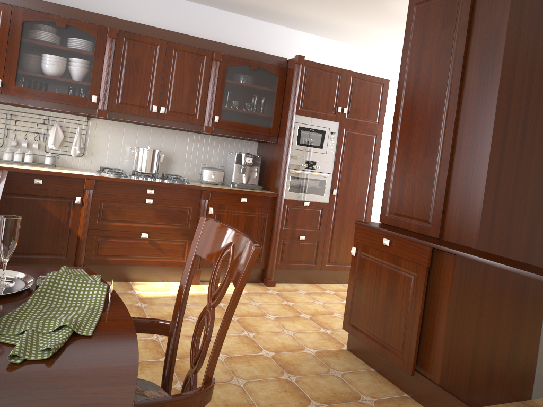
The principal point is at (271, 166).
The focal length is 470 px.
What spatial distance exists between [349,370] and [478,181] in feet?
4.06

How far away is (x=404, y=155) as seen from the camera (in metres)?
2.78

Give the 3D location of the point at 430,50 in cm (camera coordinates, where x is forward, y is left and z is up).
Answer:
(268, -91, 66)

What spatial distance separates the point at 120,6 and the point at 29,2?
83 centimetres

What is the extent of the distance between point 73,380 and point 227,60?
3551mm

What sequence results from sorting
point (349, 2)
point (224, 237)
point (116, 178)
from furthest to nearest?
point (349, 2) → point (116, 178) → point (224, 237)

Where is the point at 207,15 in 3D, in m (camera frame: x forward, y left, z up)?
(4.37, 0.60, 1.40)

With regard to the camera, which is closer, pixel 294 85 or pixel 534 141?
pixel 534 141

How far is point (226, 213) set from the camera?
156 inches

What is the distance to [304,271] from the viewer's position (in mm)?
4345

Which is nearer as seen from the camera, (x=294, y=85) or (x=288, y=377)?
(x=288, y=377)

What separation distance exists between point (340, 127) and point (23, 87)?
8.65 ft

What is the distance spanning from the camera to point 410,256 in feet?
7.91

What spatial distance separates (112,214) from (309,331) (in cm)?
170

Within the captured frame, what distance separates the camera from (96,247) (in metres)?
3.55

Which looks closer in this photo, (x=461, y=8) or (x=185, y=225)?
(x=461, y=8)

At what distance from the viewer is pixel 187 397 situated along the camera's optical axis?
787 mm

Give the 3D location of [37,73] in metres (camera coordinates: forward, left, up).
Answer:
(3.41, 1.70, 0.67)

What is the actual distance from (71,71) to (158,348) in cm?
214

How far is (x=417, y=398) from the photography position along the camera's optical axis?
2.33 meters

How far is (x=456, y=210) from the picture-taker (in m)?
2.41

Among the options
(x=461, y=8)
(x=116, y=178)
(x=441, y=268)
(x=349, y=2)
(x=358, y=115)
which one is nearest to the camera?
(x=441, y=268)

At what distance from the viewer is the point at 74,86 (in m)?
3.52
